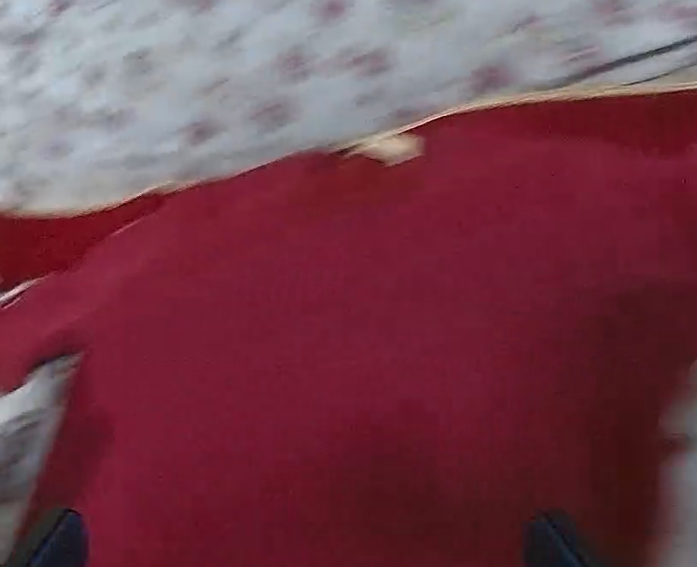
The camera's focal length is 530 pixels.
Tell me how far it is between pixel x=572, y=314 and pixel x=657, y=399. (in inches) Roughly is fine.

2 inches

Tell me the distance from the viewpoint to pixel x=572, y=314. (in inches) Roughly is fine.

9 inches

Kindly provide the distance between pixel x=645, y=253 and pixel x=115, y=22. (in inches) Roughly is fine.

19 inches

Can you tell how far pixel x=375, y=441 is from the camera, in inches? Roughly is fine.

9 inches

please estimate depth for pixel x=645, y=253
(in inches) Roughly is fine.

9 inches

